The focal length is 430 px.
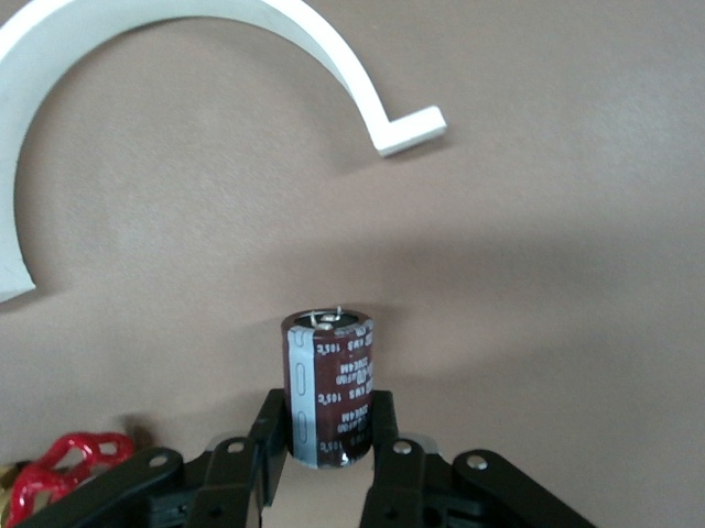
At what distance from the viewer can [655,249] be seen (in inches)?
6.83

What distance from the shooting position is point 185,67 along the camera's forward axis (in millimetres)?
167

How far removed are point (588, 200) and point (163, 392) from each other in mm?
191

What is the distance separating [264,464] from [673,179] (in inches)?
7.38

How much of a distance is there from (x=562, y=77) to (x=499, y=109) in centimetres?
2.8

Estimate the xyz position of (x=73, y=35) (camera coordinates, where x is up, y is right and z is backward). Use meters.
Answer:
(0.085, -0.103, -0.155)

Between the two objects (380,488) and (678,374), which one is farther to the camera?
(678,374)

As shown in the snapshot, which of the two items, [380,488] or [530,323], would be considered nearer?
[380,488]

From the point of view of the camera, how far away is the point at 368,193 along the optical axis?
17.1 centimetres

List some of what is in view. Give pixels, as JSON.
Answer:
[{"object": "white clip", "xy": [194, 8]}]

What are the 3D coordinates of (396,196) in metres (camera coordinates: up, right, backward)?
(0.029, 0.016, -0.171)

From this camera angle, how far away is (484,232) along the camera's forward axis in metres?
0.173

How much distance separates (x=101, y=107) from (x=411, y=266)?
0.139m

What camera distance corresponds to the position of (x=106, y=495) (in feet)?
0.315

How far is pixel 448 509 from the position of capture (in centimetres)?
10.6

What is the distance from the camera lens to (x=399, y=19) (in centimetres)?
16.7

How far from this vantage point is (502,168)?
17.1 cm
